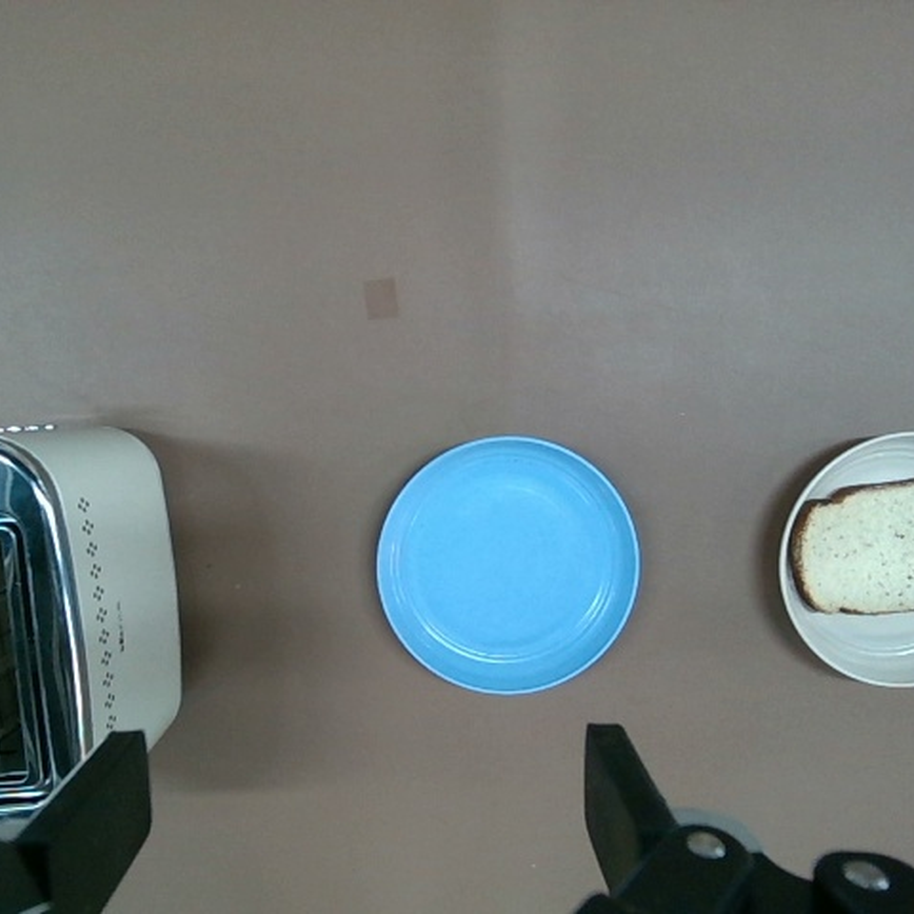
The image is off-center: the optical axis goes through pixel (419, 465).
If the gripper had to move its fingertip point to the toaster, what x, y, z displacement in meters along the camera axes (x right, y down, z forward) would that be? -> (-0.202, -0.023, 0.231)
